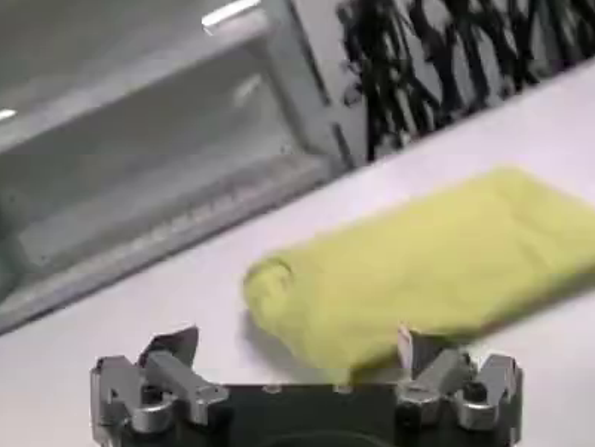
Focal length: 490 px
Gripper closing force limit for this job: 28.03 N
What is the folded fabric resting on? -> The folded fabric is lying on a flat white surface.
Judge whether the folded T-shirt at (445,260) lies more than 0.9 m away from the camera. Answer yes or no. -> No.
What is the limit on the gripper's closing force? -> 28.03 N
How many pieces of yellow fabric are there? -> Just one
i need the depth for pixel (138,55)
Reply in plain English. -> The distance from the camera to pixel (138,55) comes out to 1.43 m.
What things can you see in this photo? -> There is a folded yellow cloth item on a white surface, a grey frame with a pale panel, some black items hanging or bunched at the back, and the gripper's jaws.
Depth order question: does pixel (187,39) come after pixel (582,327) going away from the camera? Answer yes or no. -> Yes.
